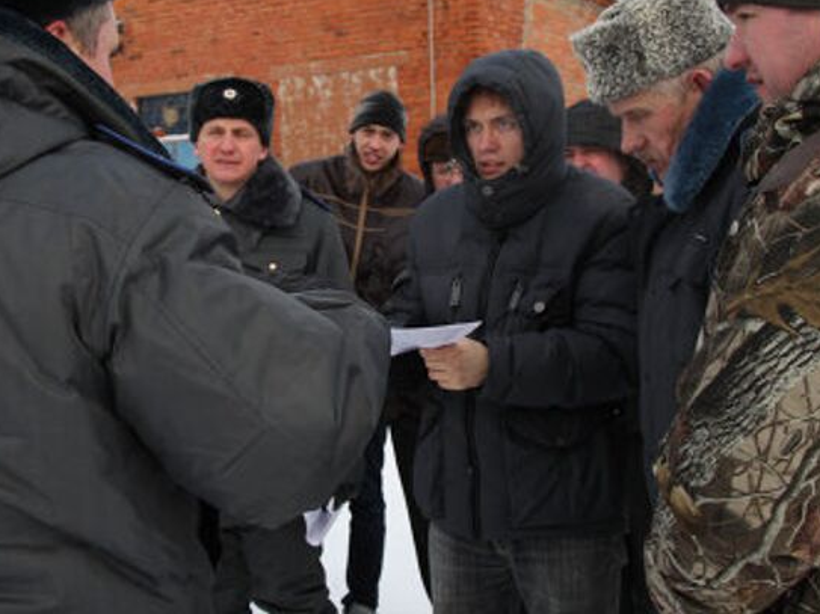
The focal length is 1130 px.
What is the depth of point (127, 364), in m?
1.441
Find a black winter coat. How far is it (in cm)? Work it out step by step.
Location: (526, 328)
Edge pixels: (521, 52), (526, 531)
Size in pixels = sqrt((526 - 521)^2 + (531 - 52)^2) = 479 px
Actual size ≈ 97.3 cm
Depth = focal length * actual size / size in pixels = 1130 * 97.3 / 479 = 229.5 cm
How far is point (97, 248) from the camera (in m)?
1.441
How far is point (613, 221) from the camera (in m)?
2.313
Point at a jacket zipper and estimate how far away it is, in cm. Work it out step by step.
Location: (473, 402)
Edge pixels: (473, 534), (497, 236)
Size in pixels = sqrt((497 - 473)^2 + (534 - 236)^2) = 299 px
Actual size ≈ 61.4 cm
Depth = focal length * actual size / size in pixels = 1130 * 61.4 / 299 = 232.0 cm
